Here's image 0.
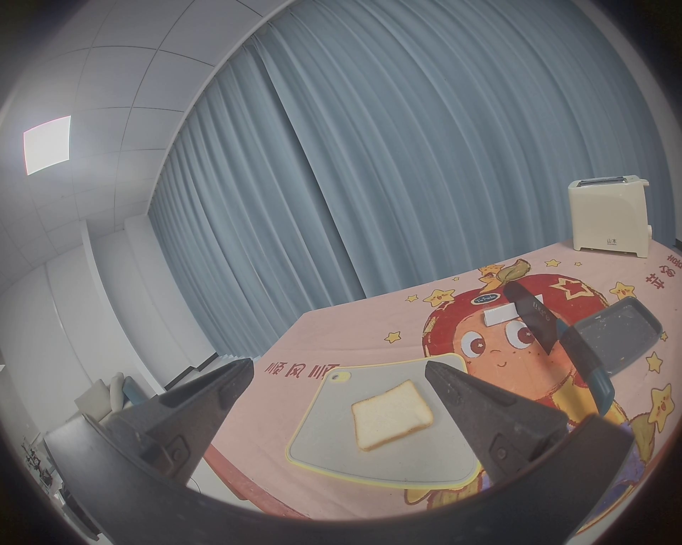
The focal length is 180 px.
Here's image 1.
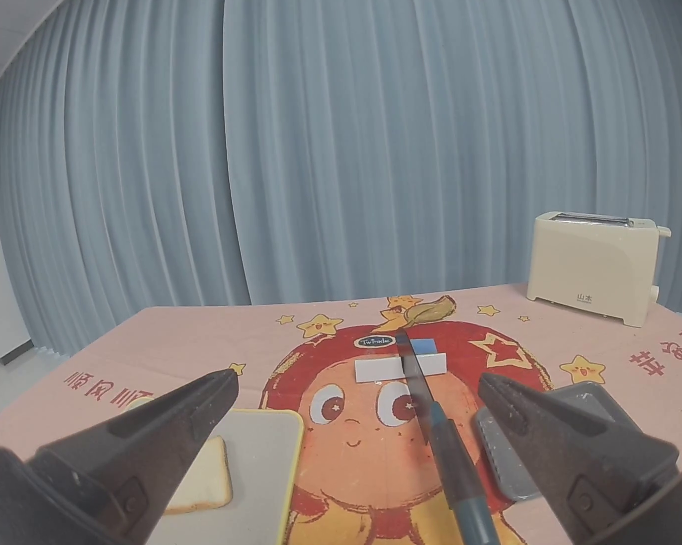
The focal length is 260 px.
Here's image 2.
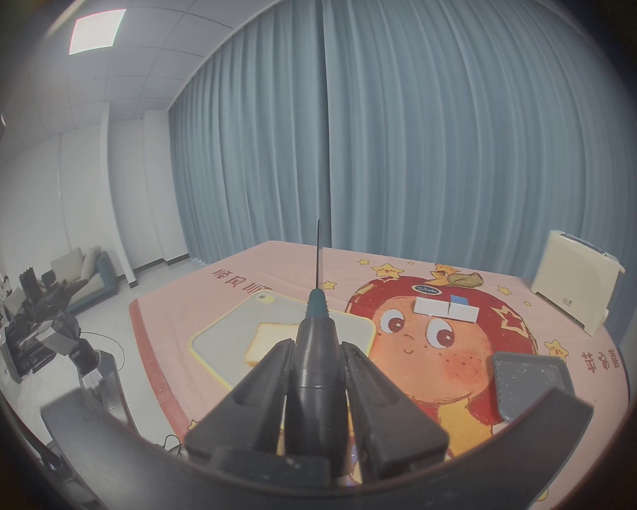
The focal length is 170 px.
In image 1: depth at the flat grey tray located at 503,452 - 17.7 cm.
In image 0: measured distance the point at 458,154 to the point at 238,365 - 108.2 cm.
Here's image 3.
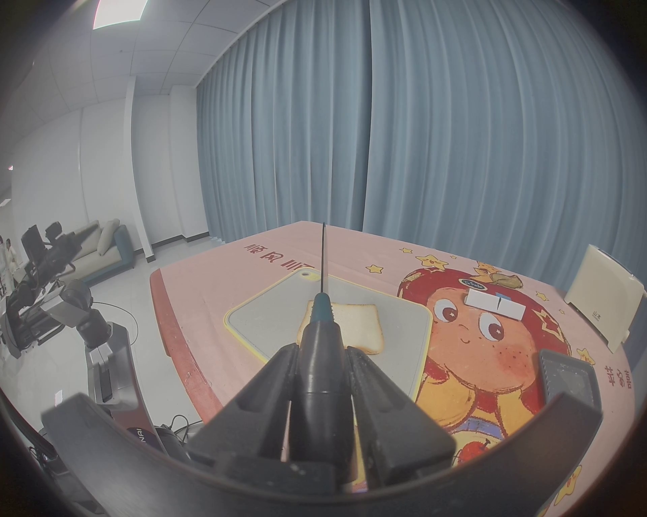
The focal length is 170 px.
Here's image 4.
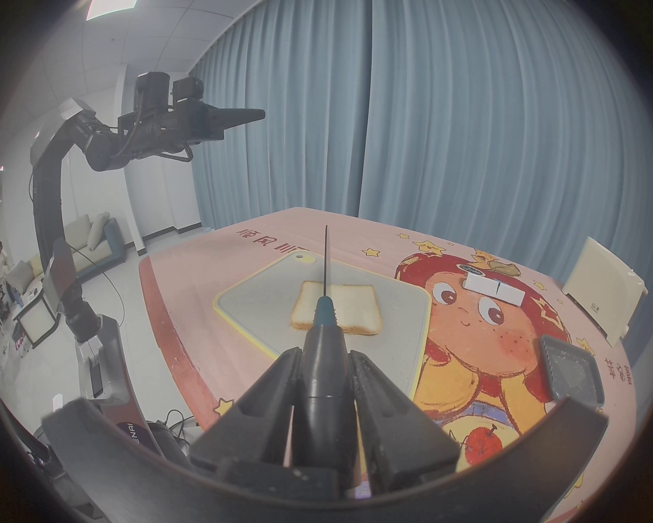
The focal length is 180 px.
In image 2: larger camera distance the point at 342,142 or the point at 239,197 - The point at 239,197.
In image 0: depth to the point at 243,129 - 107.2 cm.
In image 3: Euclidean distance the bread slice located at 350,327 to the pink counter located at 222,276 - 27.4 cm.
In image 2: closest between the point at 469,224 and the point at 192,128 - The point at 469,224.
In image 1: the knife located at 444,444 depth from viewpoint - 15.9 cm.
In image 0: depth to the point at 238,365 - 8.1 cm.
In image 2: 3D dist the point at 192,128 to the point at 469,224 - 296.3 cm.
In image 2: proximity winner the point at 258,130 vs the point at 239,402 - The point at 239,402.
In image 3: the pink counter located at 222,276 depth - 32.8 cm.
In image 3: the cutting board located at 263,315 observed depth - 23.5 cm.
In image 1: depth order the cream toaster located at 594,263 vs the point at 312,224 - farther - The point at 312,224.
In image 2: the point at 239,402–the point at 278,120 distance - 145.5 cm.
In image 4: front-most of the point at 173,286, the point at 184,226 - The point at 173,286.
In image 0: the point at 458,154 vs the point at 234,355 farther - The point at 234,355.
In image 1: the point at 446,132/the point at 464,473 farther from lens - The point at 446,132.
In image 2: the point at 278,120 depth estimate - 103.9 cm.
